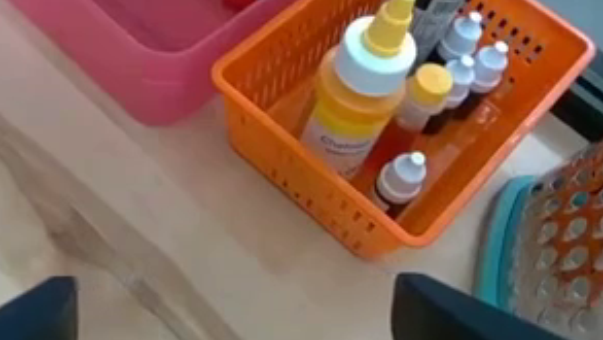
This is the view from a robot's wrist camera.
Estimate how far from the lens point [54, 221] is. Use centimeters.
28.9 cm
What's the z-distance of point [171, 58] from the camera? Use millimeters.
270 mm
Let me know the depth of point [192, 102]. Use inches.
12.5 in
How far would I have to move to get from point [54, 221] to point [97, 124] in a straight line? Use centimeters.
5.6 cm
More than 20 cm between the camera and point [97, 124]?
yes
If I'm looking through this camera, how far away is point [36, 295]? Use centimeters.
9.1 cm
